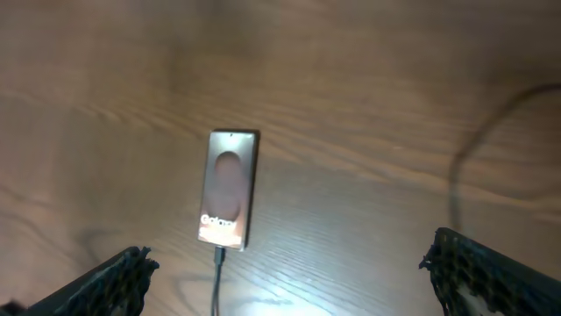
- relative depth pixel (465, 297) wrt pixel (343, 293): -28 centimeters
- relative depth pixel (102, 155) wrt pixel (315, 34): 10 centimeters
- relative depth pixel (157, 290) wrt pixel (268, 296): 6 centimeters
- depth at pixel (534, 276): 6 centimeters
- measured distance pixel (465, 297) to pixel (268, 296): 35 centimeters
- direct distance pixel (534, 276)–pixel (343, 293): 32 centimeters
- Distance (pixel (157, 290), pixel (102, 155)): 25 centimeters
